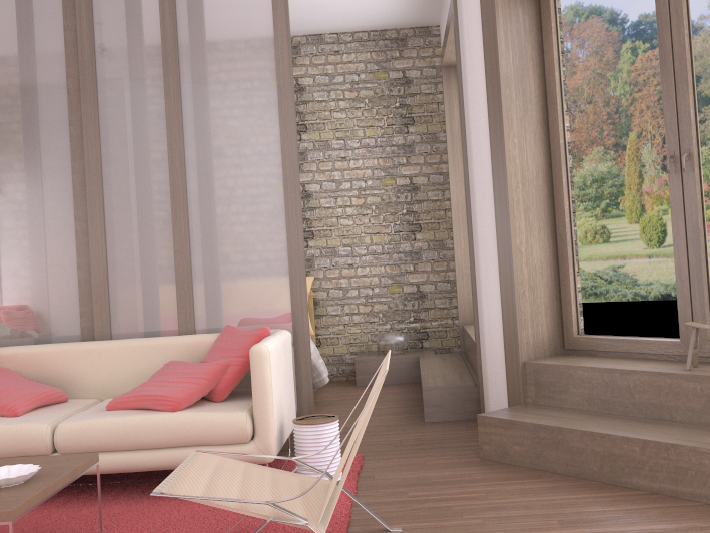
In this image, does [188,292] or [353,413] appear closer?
[188,292]

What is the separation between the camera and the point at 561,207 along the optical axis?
5.28 m

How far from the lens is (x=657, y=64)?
185 inches

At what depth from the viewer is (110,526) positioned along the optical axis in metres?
4.11

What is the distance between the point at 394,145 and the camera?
8.24m

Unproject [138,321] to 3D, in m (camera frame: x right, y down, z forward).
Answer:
(-1.34, 0.34, 5.58)

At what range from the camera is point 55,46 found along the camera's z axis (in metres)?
5.62

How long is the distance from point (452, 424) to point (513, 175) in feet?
5.79

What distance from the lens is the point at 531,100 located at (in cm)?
526

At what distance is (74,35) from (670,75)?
11.8ft

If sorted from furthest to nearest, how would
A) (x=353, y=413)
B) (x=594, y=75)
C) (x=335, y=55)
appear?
1. (x=335, y=55)
2. (x=353, y=413)
3. (x=594, y=75)

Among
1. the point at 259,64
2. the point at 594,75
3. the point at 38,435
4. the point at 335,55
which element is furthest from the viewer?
the point at 335,55

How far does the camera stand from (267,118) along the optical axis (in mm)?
5458

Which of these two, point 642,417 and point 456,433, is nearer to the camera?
point 642,417

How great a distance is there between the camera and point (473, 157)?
17.7 feet

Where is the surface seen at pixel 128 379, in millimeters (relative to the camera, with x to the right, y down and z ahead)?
(-1319, 655, 5275)

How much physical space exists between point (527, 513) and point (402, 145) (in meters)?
4.89

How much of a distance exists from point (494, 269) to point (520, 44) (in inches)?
53.1

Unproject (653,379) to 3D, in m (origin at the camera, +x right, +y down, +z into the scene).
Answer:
(1.50, 0.57, 4.45)

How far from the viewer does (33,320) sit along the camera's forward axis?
5665 mm

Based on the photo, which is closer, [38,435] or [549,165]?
[38,435]

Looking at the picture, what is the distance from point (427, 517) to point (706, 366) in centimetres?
168

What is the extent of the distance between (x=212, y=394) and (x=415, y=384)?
3.28 meters
